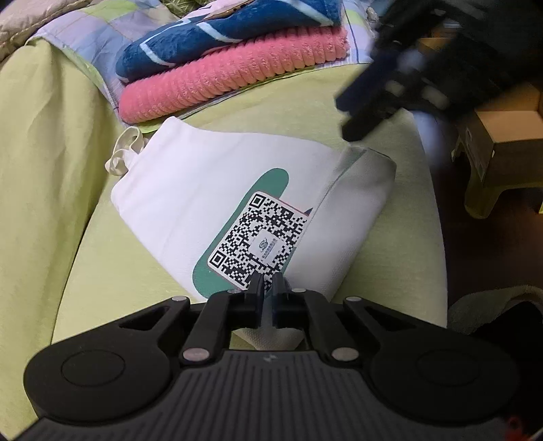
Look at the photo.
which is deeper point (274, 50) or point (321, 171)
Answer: point (274, 50)
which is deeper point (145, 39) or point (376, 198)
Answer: point (145, 39)
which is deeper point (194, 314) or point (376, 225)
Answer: point (376, 225)
